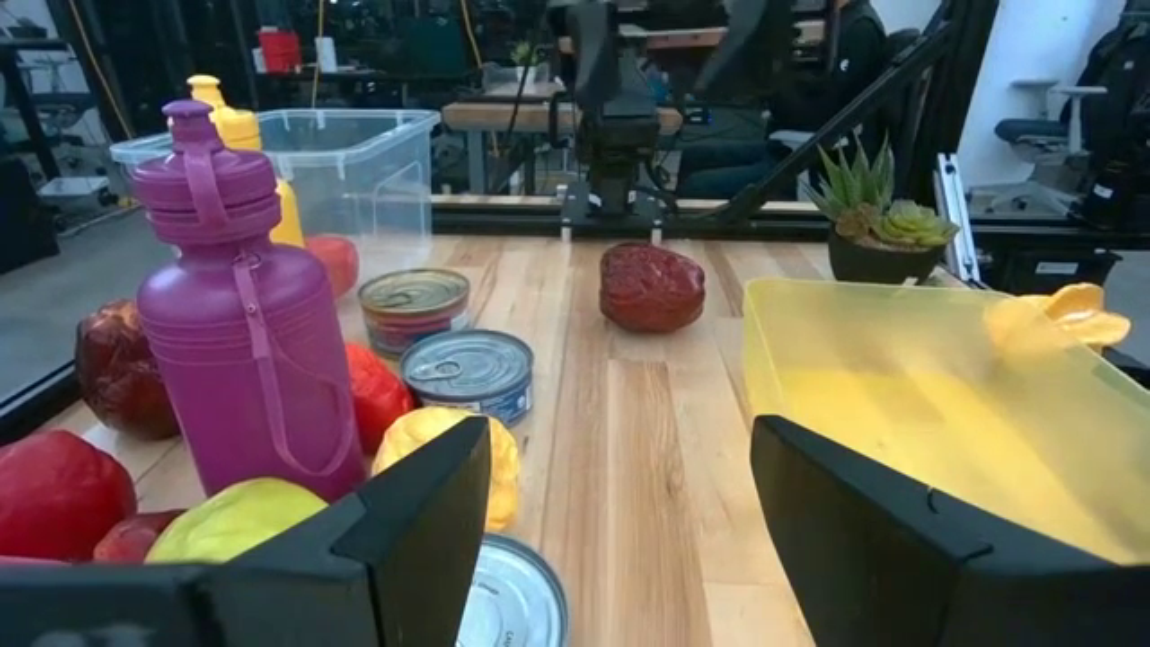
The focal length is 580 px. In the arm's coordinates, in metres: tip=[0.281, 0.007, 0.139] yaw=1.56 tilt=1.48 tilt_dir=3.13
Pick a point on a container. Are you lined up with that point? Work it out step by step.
Container: at (464, 369)
Spot straight below the gripper: below the picture
Offset right in the picture ≈ -0.084 m
Offset up in the picture ≈ 0.235 m
Picture right, in the arm's axes = (cos(yaw), sin(yaw)) = (cos(1.56), sin(1.56)) = (0.011, 1.000)
Picture up, in the arm's axes = (-sin(yaw), cos(yaw)) = (-1.000, 0.011)
Move = offset right · picture right + offset up · picture up = -0.084 · (0.011, 1.000) + 0.235 · (-1.000, 0.011) = (-0.236, -0.081) m
Goal = tip + move = (0.281, 0.007) + (-0.236, -0.081) = (0.045, -0.074) m
Distance to move = √((-0.236)² + (-0.081)²) = 0.250 m
Lined up (within 0.02 m)? 0.250 ≥ 0.02, so no
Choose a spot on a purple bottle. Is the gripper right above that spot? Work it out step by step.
Purple bottle: at (238, 306)
Spot straight below the gripper: below the picture
Offset right in the picture ≈ -0.136 m
Offset up in the picture ≈ 0.106 m
Picture right, in the arm's axes = (cos(yaw), sin(yaw)) = (cos(1.56), sin(1.56)) = (0.011, 1.000)
Picture up, in the arm's axes = (-sin(yaw), cos(yaw)) = (-1.000, 0.011)
Move = offset right · picture right + offset up · picture up = -0.136 · (0.011, 1.000) + 0.106 · (-1.000, 0.011) = (-0.107, -0.135) m
Goal = tip + move = (0.281, 0.007) + (-0.107, -0.135) = (0.174, -0.128) m
Distance to move = √((-0.107)² + (-0.135)²) = 0.172 m
Lined up (within 0.02 m)? 0.172 ≥ 0.02, so no
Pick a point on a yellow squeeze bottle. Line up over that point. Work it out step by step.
Yellow squeeze bottle: at (238, 124)
Spot straight below the gripper: below the picture
Offset right in the picture ≈ -0.219 m
Offset up in the picture ≈ 0.281 m
Picture right, in the arm's axes = (cos(yaw), sin(yaw)) = (cos(1.56), sin(1.56)) = (0.011, 1.000)
Picture up, in the arm's axes = (-sin(yaw), cos(yaw)) = (-1.000, 0.011)
Move = offset right · picture right + offset up · picture up = -0.219 · (0.011, 1.000) + 0.281 · (-1.000, 0.011) = (-0.283, -0.216) m
Goal = tip + move = (0.281, 0.007) + (-0.283, -0.216) = (-0.002, -0.209) m
Distance to move = √((-0.283)² + (-0.216)²) = 0.356 m
Lined up before the move (within 0.02 m)? 0.356 ≥ 0.02, so no
